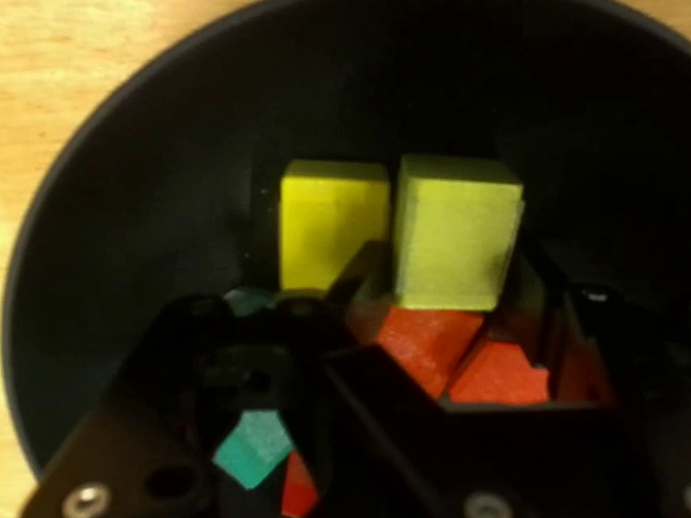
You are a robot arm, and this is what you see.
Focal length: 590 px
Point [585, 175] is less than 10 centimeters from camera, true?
nope

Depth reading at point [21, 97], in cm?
16.6

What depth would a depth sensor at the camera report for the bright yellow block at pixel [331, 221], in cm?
15.5

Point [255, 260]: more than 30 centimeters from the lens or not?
nope

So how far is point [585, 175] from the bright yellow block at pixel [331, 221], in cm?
6.9

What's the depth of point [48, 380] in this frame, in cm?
13.7

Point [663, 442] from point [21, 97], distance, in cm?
17.5

